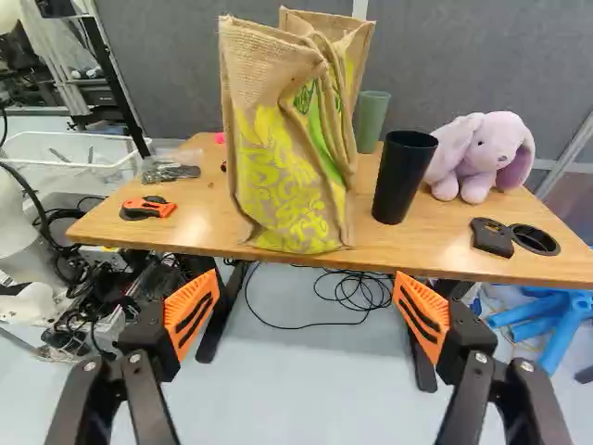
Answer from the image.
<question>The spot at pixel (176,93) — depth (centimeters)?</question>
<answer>94.7 cm.</answer>
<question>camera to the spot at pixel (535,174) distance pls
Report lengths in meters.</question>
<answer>0.948 m.</answer>
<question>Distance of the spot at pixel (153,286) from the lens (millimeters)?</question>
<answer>725 mm.</answer>
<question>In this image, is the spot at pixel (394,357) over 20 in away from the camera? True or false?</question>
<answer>True.</answer>
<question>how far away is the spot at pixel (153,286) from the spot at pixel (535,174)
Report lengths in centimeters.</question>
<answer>159.6 cm.</answer>
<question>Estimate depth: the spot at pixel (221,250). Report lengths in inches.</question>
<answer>15.7 in.</answer>
